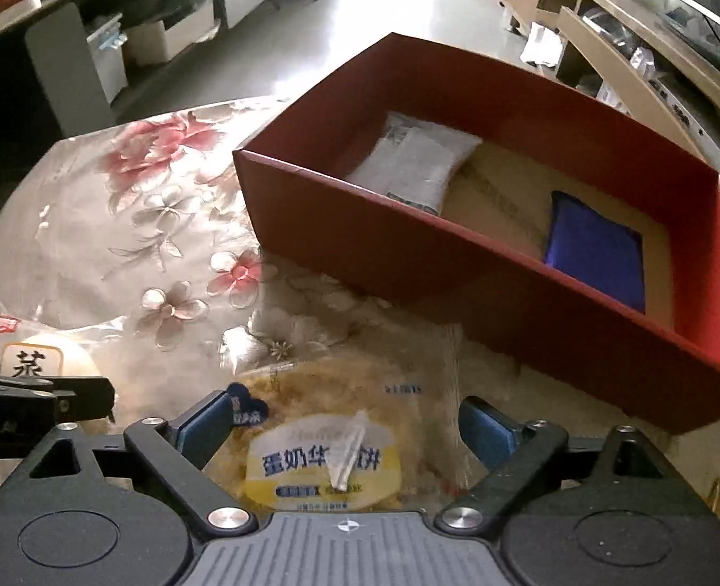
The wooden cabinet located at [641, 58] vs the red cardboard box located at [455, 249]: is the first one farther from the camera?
Yes.
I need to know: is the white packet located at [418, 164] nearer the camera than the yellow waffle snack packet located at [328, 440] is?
No.
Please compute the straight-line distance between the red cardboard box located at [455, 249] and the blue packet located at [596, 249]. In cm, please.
12.5 centimeters.
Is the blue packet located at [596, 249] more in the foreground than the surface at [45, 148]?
Yes.
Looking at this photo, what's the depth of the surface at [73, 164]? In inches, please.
10.4 inches.
